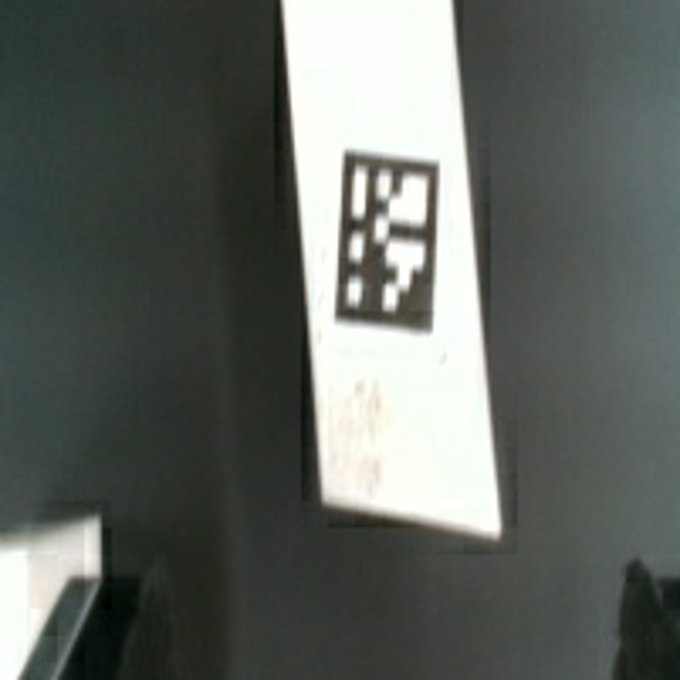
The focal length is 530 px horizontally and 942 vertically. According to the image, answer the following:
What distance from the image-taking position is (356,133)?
0.367 feet

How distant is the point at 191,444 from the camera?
14.6 centimetres

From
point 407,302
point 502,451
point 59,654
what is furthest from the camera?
point 502,451

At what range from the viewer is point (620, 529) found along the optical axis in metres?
0.14

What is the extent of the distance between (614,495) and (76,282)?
148 millimetres

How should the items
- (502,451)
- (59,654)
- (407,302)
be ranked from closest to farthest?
(59,654)
(407,302)
(502,451)

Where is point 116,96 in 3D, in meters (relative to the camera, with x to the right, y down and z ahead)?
(-0.062, -0.038, 0.152)

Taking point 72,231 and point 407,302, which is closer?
point 407,302

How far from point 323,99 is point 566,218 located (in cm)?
7.1

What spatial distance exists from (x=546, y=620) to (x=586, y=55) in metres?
0.09

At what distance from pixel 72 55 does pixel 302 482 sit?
0.09m

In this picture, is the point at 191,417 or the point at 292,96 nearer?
the point at 292,96

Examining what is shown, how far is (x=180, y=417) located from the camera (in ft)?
0.48

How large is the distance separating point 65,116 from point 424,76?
4.08 inches

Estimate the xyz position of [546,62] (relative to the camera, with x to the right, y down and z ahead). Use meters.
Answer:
(0.056, -0.042, 0.143)

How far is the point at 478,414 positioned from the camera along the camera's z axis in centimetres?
10.6

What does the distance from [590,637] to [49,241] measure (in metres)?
0.16

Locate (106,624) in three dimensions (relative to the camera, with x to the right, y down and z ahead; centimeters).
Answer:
(-3.1, 2.2, 7.4)

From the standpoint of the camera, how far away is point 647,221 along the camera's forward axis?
13.9 centimetres

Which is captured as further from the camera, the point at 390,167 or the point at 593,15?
the point at 593,15

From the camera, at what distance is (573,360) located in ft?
0.46

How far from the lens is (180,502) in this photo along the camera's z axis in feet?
0.48

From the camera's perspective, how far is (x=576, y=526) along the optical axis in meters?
0.14
